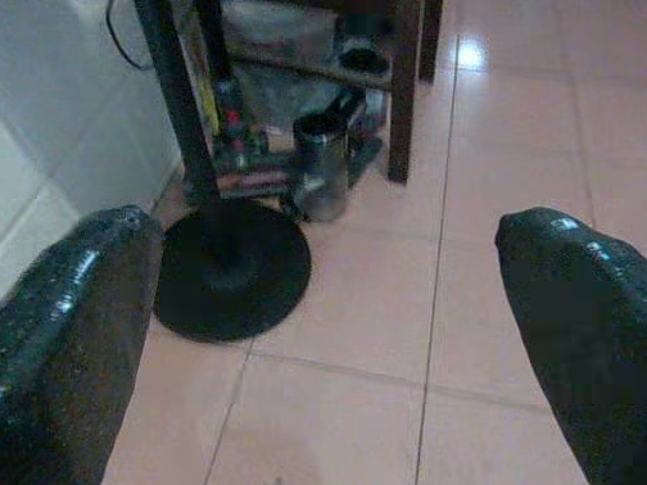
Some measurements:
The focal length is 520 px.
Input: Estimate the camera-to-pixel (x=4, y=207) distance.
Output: 652 mm
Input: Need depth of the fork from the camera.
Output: no fork visible
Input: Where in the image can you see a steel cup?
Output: (x=322, y=163)
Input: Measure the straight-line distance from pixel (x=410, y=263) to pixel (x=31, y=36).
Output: 665 mm
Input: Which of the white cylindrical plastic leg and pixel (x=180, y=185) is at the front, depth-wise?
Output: not in frame
